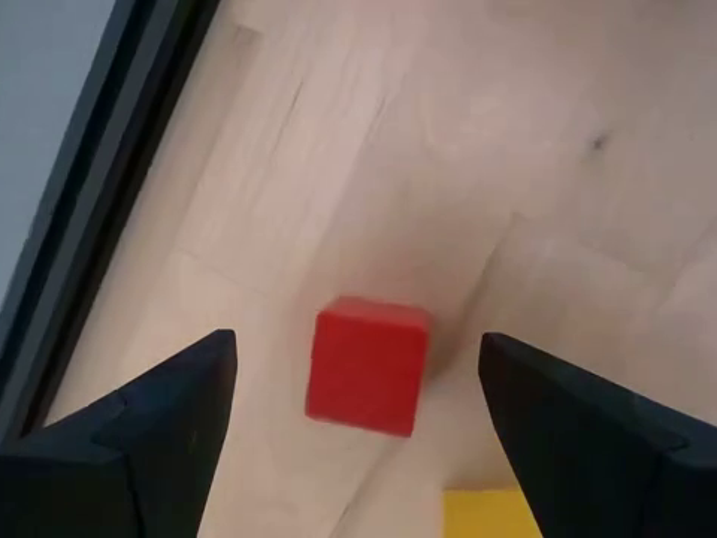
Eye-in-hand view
<question>Determine whether the yellow block at (490,513) or the red cube at (368,366) is closer to the camera.</question>
<answer>the red cube</answer>
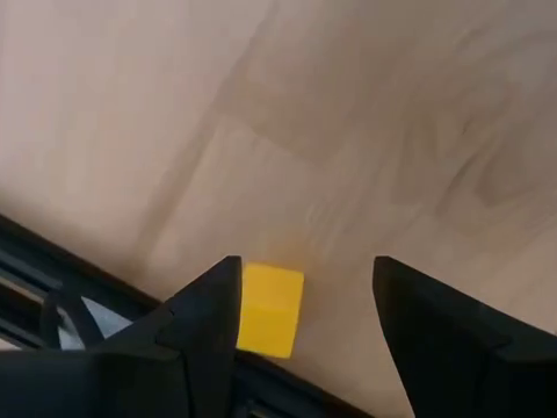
<question>Determine whether point (127,202) or point (375,132) is closer to the camera.</question>
<answer>point (375,132)</answer>
